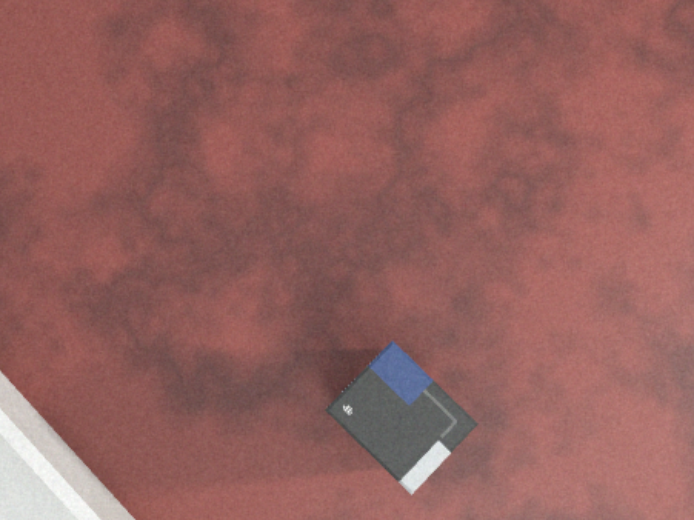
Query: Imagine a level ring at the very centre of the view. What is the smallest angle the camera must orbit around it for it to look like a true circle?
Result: around 7 deg
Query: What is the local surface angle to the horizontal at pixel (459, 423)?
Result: around 1 deg
